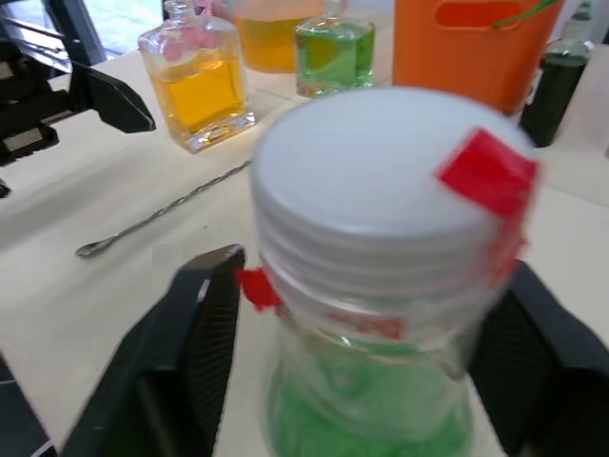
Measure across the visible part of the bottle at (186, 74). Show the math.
True size ≈ 9.7 cm
Edge pixels: (154, 86), (240, 55)
Size in the image = √((240 − 154)² + (86 − 55)²) = 91 px
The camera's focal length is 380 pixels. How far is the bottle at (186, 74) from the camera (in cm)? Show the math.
Depth = focal length × true size / size in the image = 380 × 9.7 / 91 = 40.5 cm
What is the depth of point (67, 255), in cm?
30.8
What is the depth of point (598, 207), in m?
0.306
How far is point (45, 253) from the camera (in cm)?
31.1
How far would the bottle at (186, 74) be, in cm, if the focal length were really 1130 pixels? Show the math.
Depth = focal length × true size / size in the image = 1130 × 9.7 / 91 = 120.5 cm
